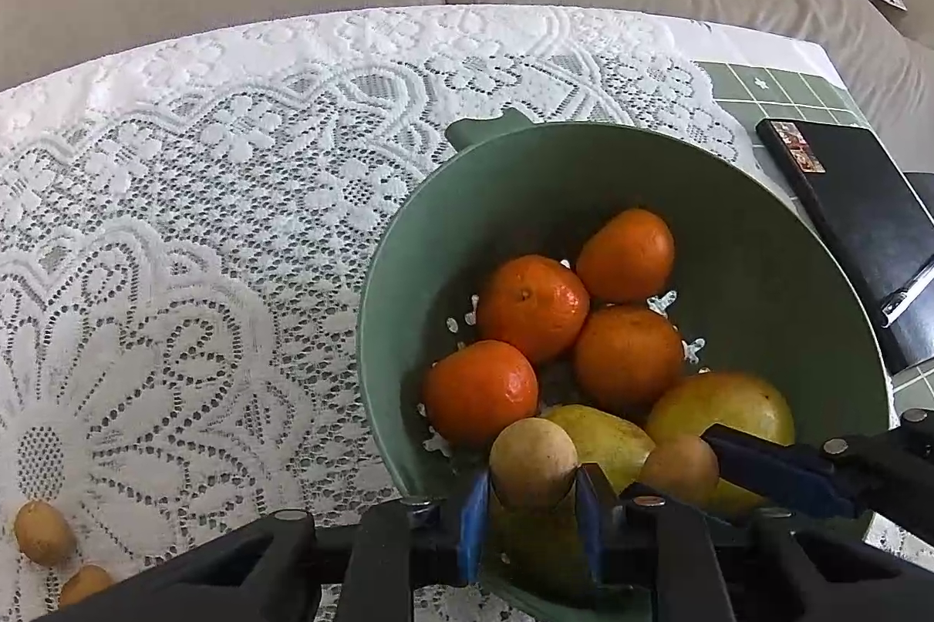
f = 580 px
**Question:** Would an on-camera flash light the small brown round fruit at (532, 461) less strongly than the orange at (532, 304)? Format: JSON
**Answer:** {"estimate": "no"}

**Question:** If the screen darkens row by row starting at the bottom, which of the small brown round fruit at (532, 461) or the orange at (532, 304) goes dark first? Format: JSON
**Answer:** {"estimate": "the small brown round fruit"}

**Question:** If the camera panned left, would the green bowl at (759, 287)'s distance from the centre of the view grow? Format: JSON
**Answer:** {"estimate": "yes"}

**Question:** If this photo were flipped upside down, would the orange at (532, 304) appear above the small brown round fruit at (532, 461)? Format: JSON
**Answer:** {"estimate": "no"}

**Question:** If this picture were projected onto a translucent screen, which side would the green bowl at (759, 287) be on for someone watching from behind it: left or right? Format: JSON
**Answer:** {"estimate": "left"}

